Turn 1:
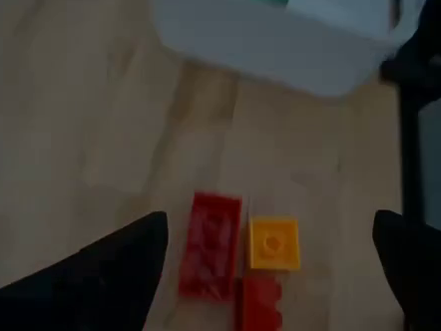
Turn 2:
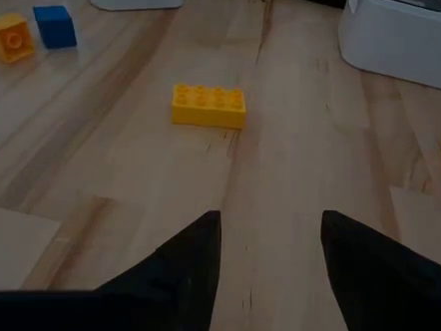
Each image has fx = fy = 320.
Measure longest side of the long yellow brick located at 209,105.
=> 6.4cm
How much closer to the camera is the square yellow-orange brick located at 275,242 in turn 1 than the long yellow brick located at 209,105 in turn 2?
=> 7.4cm
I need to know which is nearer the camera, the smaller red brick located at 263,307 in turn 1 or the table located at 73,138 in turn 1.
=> The smaller red brick
